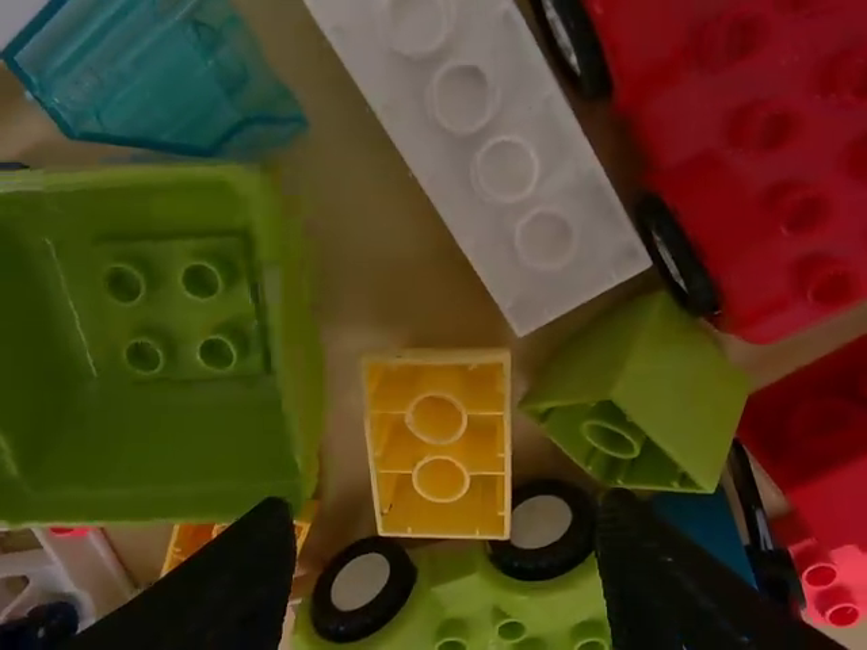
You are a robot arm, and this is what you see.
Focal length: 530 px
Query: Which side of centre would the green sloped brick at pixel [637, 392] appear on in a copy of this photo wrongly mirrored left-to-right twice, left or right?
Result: right
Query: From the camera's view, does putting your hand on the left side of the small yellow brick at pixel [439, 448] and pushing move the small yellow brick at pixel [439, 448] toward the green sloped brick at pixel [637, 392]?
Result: yes
